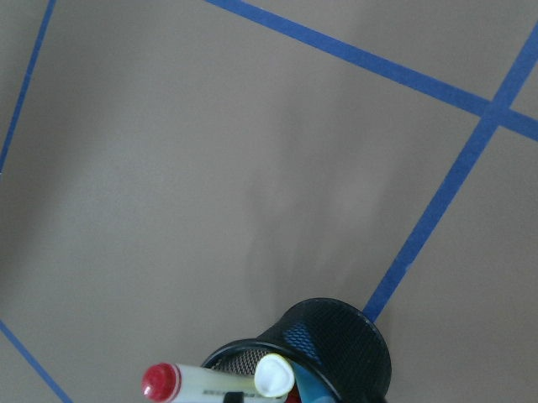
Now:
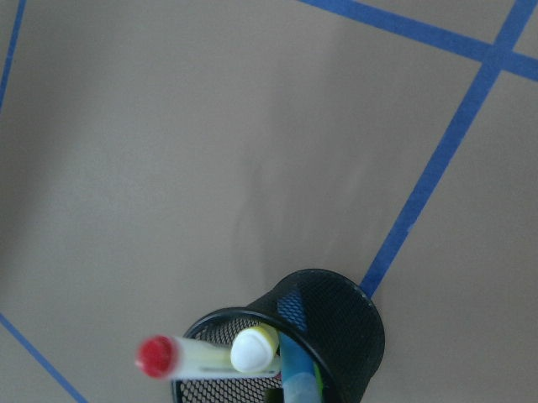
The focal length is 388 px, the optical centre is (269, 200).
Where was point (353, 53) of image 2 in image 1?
[361, 99]
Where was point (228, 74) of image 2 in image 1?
[241, 108]
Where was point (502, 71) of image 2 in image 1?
[499, 127]
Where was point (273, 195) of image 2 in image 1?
[279, 226]
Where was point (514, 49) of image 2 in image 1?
[511, 108]
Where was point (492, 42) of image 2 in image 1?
[491, 99]
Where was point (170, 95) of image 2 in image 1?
[184, 124]
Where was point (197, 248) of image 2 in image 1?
[202, 272]
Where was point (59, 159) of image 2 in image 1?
[71, 176]
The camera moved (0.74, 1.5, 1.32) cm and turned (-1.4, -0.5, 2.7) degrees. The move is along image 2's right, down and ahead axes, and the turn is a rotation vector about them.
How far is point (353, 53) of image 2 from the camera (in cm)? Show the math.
In image 1: (361, 99)
Lens distortion: small
Corrected for the turn = (361, 99) rotated by (1.4, 0.5, -2.7) degrees = (360, 84)
Parallax in y = 84 - 53 = 31 px
Pixels from centre = 84 - 200 = -116 px
Depth = (focal length * move down - pixels from centre * move ahead) / parallax = (388 * 1.5 - (-116) * 1.32) / 31 = (582 - (-153.12)) / 31 = 735.12 / 31 = 23.7 cm
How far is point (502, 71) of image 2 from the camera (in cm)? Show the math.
In image 1: (499, 127)
Lens distortion: small
Corrected for the turn = (499, 127) rotated by (1.4, 0.5, -2.7) degrees = (501, 106)
Parallax in y = 106 - 71 = 35 px
Pixels from centre = 106 - 200 = -94 px
Depth = (focal length * move down - pixels from centre * move ahead) / parallax = (388 * 1.5 - (-94) * 1.32) / 35 = (582 - (-124.08)) / 35 = 706.08 / 35 = 20.2 cm
